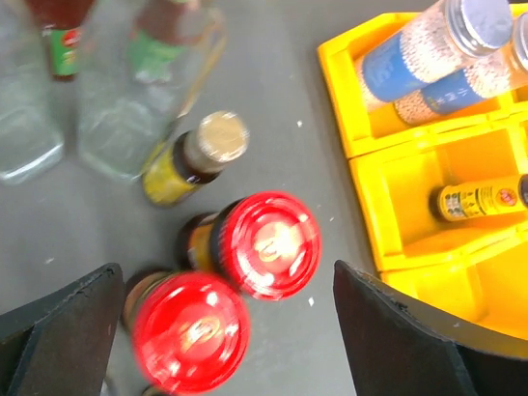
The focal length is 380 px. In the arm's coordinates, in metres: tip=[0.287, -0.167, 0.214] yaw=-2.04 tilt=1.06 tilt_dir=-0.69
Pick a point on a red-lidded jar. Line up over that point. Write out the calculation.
Red-lidded jar: pixel (263, 241)
Where the gripper would land: (187, 273)
Gap right in the picture ≈ 0.046 m
Gap up in the picture ≈ 0.019 m
Picture right, in the arm's axes = (cos(yaw), sin(yaw)) = (cos(-2.04), sin(-2.04)) = (-0.452, -0.892)
Picture up, in the arm's axes = (-sin(yaw), cos(yaw)) = (0.892, -0.452)
Move = gap right × picture right + gap up × picture up = 0.046 × (-0.452, -0.892) + 0.019 × (0.892, -0.452) = (-0.004, -0.050) m
New position = tip + move = (0.287, -0.167) + (-0.004, -0.050) = (0.283, -0.217) m
Distance to move = √((-0.004)² + (-0.050)²) = 0.050 m
Lined up to begin with (within 0.02 m)? 0.050 ≥ 0.02, so no
